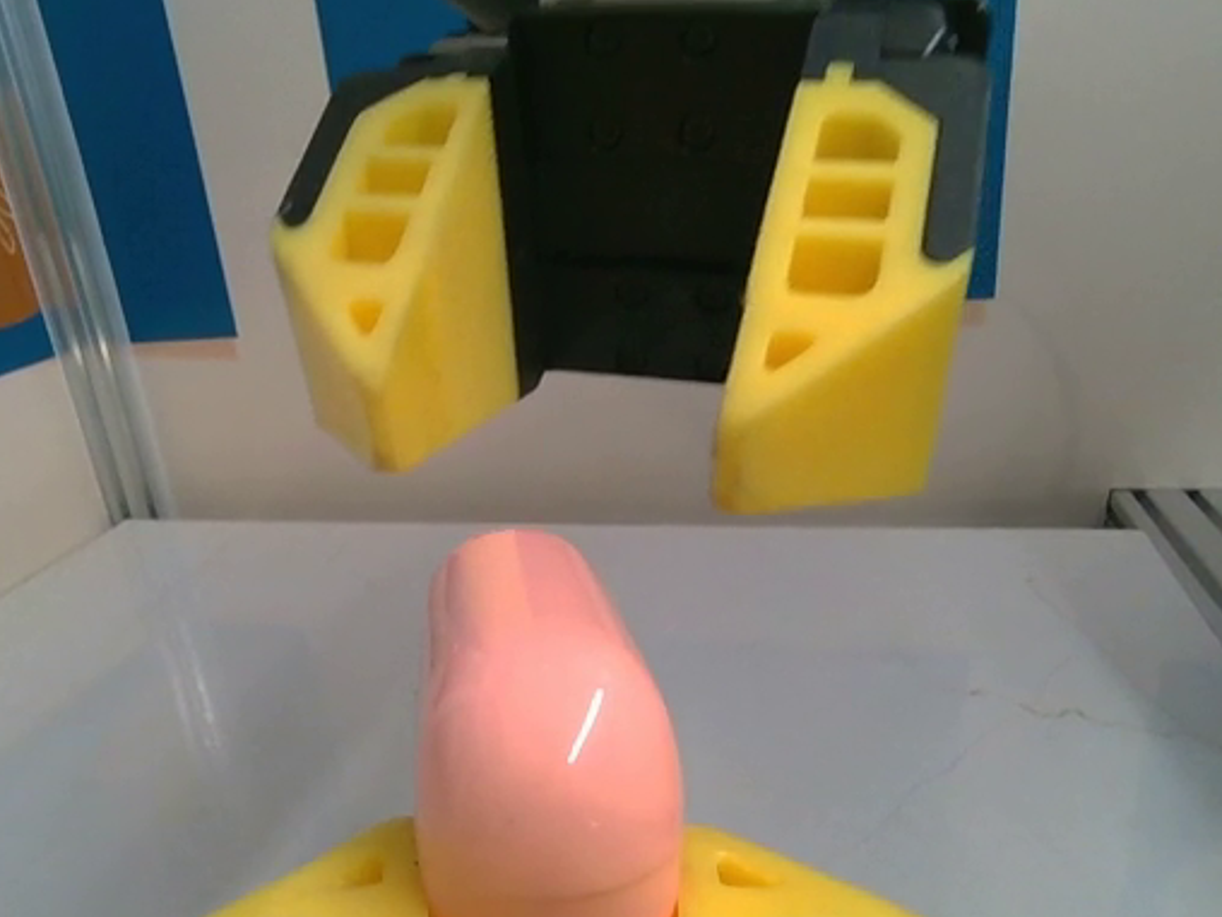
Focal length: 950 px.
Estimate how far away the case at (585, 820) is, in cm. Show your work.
Actual span: about 2.0 cm
Edges: (417, 820), (681, 820)
Apparent span = 681 - 417 = 264 px
Depth = focal length * actual span / apparent span = 950 * 2.0 / 264 = 7.2 cm
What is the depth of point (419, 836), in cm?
7.2
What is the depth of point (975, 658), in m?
0.44
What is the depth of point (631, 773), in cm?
6.9
